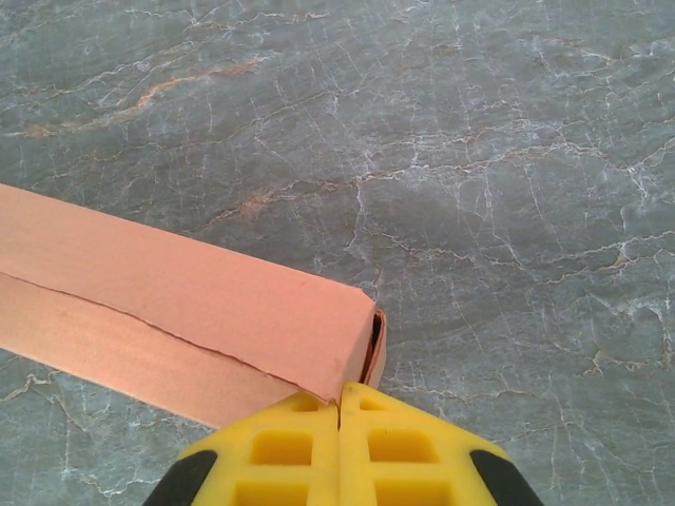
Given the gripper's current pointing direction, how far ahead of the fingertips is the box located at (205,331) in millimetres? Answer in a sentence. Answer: Along the tool axis, the box sits beyond the tool tip by 10 millimeters.
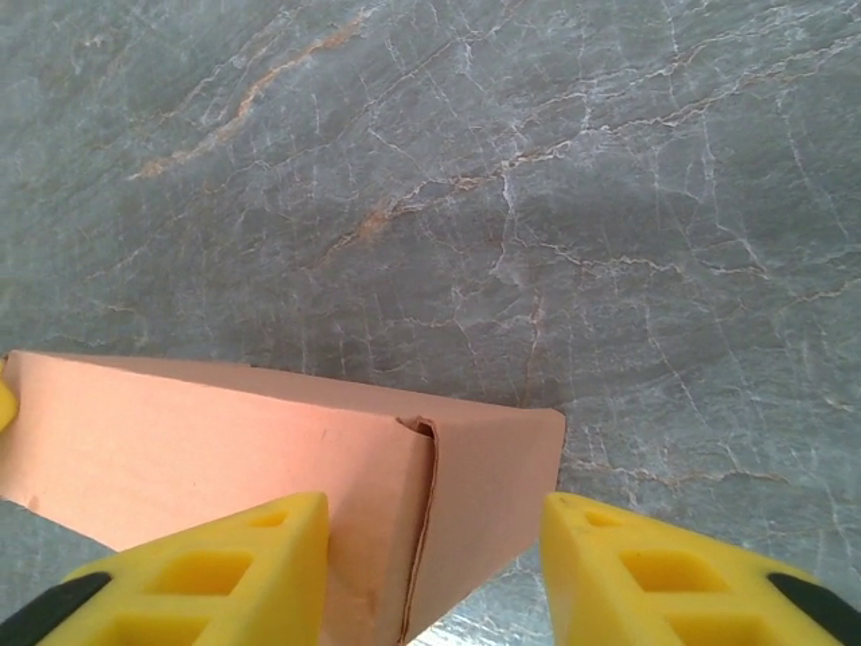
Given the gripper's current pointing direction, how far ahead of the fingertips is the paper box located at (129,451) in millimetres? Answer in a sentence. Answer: Along the tool axis, the paper box sits beyond the tool tip by 31 millimeters.
